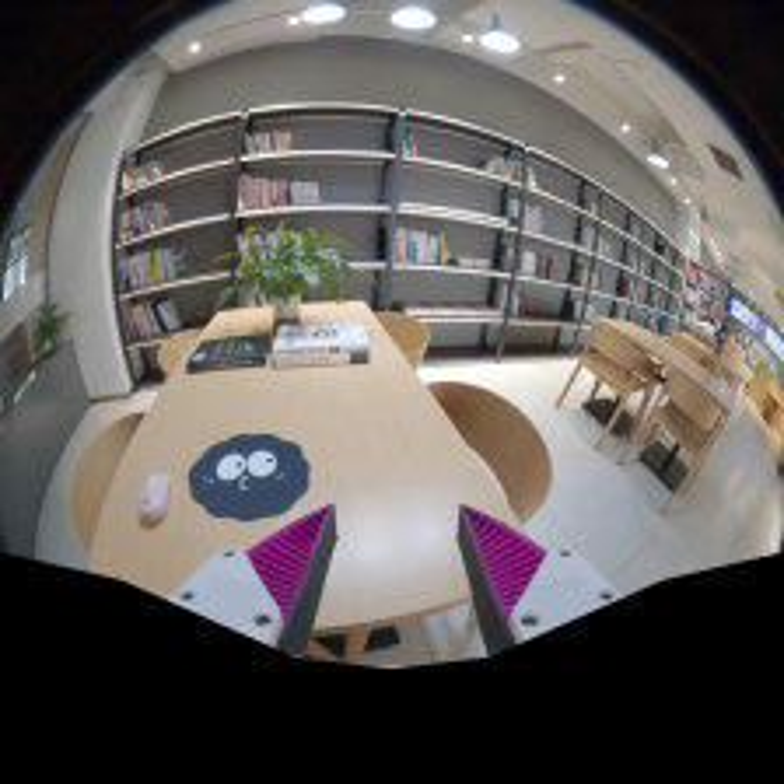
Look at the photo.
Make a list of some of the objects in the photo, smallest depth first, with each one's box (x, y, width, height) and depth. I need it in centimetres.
- pink computer mouse: [140, 472, 32, 50], 35.4 cm
- black mouse pad: [189, 434, 123, 88], 45.4 cm
- wooden chair: [427, 382, 126, 140], 75.4 cm
- black book: [186, 336, 84, 38], 80.2 cm
- white book: [273, 322, 98, 32], 86.3 cm
- wooden chair: [158, 329, 45, 49], 99.8 cm
- wooden chair: [374, 312, 56, 56], 126.3 cm
- wooden chair: [556, 322, 102, 126], 188.9 cm
- metal bookshelf: [112, 102, 574, 258], 289.3 cm

